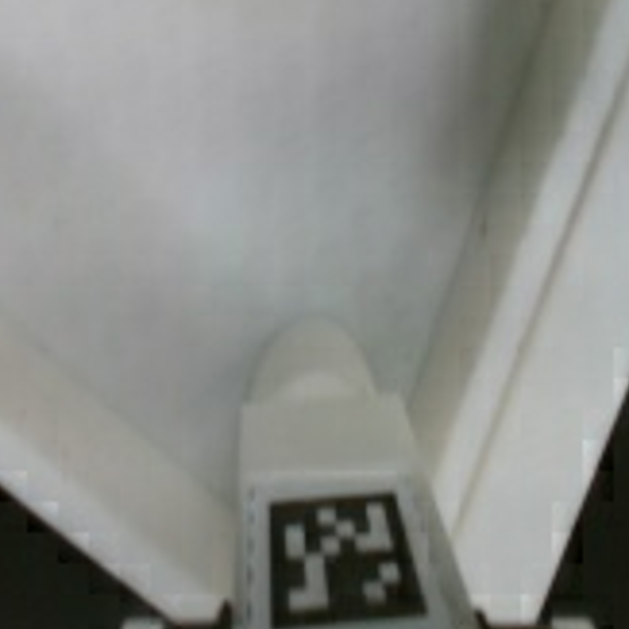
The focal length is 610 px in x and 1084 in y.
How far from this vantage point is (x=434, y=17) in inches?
5.36

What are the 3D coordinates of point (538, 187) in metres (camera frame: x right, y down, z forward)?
(0.043, -0.014, 0.119)

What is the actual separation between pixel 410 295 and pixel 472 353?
23mm

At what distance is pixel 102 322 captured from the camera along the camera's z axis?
0.14 m

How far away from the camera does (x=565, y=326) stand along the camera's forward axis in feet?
0.40

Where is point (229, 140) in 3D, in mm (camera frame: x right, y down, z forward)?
(-19, -22, 137)

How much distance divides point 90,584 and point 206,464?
35mm

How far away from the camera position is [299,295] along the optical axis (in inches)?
5.61

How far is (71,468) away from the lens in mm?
119

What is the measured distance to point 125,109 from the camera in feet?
0.44

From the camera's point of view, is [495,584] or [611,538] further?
[611,538]

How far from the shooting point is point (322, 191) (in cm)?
14.0

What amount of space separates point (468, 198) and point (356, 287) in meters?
0.03

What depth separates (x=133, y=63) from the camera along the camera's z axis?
0.437ft

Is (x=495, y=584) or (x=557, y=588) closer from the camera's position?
(x=495, y=584)

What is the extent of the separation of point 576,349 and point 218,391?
3.09 inches

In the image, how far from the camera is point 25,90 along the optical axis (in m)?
0.13

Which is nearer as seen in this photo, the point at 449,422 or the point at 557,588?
the point at 449,422

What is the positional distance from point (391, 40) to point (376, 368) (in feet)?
0.14

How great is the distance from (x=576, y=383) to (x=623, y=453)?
43 millimetres

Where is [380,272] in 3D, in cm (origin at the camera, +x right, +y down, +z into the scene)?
(1.5, -0.6, 14.3)
